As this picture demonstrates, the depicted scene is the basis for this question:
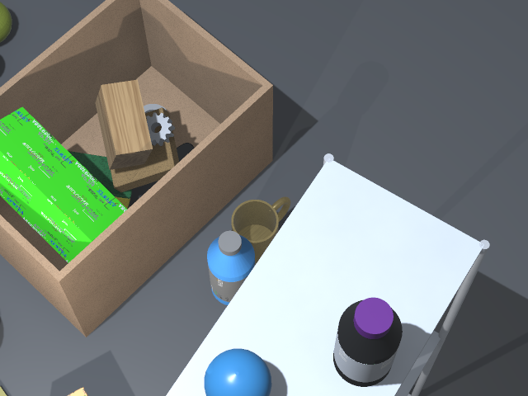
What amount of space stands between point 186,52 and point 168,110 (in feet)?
0.462

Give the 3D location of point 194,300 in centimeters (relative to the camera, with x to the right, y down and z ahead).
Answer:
(-9.9, 14.5, 156.0)

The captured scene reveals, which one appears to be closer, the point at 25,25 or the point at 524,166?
the point at 524,166

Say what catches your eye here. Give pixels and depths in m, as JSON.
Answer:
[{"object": "mug", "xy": [259, 222], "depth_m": 1.596}, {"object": "ball", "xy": [238, 374], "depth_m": 0.894}]

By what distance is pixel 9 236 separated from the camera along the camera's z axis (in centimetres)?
137.9

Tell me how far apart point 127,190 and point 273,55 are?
33.6 cm

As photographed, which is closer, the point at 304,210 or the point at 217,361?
the point at 217,361

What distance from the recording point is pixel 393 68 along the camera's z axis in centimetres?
172.2

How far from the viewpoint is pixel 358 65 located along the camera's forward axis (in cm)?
172.4

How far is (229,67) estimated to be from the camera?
4.899 feet

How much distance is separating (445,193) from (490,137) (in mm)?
120

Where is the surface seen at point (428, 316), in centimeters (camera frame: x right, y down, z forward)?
(14.6, 10.5, 97.4)

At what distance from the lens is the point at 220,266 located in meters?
1.449

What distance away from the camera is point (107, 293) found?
148.9 centimetres

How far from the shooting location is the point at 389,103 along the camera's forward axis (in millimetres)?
1695

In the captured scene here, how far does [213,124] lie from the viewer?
5.501 ft

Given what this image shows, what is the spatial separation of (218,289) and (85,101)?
35.7cm

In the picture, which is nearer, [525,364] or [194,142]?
[525,364]
